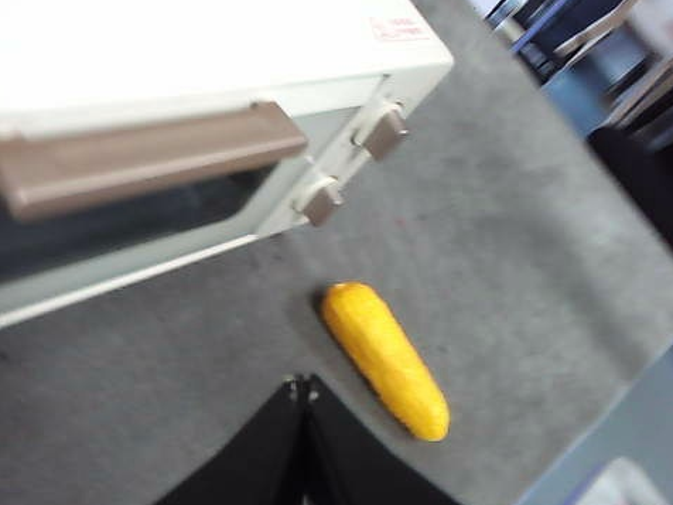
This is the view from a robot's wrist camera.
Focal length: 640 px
* **object length the corn (millimeters):** 142
* **the corn physical width (millimeters):** 44
* **range to the corn (millimeters):** 472
